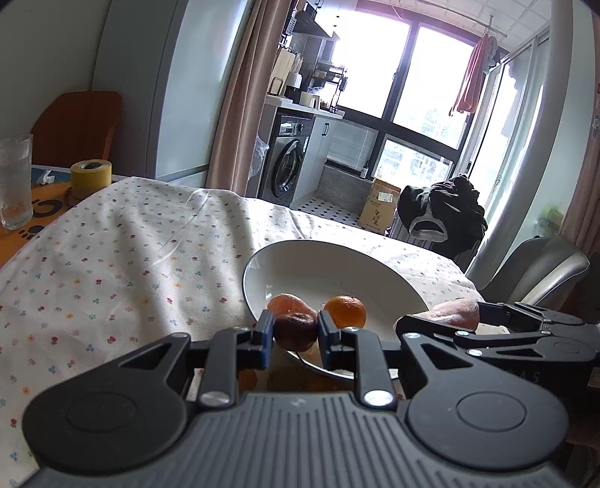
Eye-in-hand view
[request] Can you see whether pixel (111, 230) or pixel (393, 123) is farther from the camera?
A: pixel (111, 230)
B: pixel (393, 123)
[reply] B
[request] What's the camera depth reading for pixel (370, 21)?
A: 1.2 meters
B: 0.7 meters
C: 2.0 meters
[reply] C
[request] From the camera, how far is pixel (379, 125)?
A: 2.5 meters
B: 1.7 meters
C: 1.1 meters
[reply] A
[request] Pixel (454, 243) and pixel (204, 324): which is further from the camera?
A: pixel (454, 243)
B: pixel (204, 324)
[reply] A
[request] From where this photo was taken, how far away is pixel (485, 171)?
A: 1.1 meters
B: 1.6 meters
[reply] B
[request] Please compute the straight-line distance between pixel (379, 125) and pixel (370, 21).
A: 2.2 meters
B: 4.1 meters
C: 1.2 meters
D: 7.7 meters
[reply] C
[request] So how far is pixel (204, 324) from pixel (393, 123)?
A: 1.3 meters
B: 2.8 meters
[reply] B
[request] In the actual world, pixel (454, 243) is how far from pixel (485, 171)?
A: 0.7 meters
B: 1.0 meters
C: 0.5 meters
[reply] B
